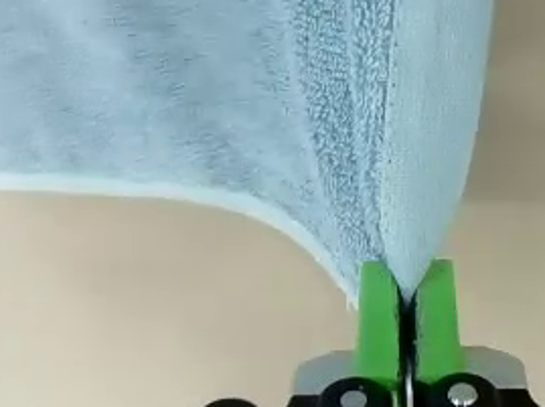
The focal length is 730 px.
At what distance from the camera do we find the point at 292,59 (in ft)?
0.676

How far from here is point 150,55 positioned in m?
0.219

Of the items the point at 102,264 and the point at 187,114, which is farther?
the point at 102,264

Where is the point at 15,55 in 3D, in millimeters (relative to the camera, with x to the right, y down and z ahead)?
(-88, -47, 234)

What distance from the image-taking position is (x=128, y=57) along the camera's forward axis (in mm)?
222

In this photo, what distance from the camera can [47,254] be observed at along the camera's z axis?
276 millimetres

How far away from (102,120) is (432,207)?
130mm

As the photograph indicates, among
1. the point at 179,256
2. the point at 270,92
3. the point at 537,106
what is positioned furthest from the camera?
the point at 179,256

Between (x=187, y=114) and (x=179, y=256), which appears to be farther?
(x=179, y=256)

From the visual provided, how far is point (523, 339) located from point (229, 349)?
0.107m

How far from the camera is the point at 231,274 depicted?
253 mm

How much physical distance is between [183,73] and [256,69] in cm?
2.4

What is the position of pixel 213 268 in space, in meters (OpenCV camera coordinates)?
(-0.021, 0.022, 0.254)

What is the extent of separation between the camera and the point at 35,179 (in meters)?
0.258

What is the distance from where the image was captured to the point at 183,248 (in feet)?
0.830

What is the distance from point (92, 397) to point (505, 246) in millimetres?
194

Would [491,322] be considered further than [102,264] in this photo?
No

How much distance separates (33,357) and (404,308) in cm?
22.2

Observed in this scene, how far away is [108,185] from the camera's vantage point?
0.249 meters

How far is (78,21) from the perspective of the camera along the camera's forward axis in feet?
0.723

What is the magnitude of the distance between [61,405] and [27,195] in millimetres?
114

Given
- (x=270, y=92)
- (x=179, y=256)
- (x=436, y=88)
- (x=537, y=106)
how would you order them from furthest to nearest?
(x=179, y=256), (x=270, y=92), (x=537, y=106), (x=436, y=88)

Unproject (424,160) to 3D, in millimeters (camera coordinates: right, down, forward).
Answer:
(30, -8, 143)
